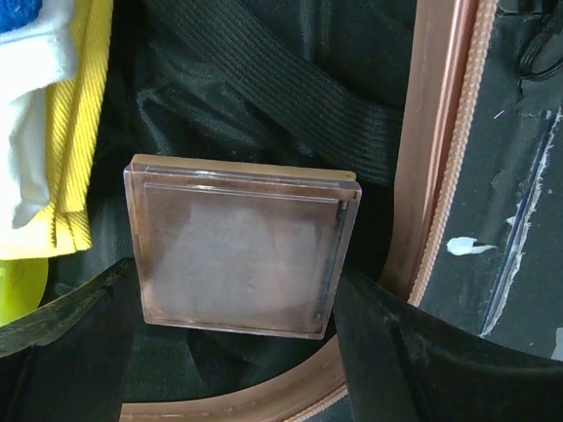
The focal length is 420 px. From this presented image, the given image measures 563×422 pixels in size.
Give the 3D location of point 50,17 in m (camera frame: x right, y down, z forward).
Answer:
(-0.056, -0.047, 0.097)

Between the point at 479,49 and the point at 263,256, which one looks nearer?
the point at 479,49

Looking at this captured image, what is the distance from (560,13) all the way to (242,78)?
15.7 centimetres

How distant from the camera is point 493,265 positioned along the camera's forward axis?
0.898ft

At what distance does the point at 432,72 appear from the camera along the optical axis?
0.107 meters

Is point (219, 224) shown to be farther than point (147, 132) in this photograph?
No

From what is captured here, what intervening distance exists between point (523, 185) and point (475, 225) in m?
0.033

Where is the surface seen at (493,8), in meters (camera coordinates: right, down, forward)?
(0.045, -0.044, 0.095)

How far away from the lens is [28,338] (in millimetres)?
75

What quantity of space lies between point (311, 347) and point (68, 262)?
0.134 m

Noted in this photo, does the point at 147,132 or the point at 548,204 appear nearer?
the point at 147,132

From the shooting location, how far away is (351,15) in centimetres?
14.8

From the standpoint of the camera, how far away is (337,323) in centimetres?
9.6

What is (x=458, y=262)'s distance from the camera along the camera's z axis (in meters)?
0.270

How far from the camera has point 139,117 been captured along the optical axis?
170 millimetres

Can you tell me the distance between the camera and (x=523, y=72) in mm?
217

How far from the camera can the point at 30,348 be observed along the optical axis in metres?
0.068

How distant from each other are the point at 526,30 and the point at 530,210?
0.101m

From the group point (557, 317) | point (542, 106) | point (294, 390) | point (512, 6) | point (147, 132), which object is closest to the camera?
point (294, 390)

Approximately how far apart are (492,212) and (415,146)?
16.4 cm

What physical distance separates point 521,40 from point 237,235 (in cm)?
17.3

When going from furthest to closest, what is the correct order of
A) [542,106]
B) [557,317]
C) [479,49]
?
[557,317]
[542,106]
[479,49]

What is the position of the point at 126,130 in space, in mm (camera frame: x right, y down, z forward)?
(-66, -34, 174)
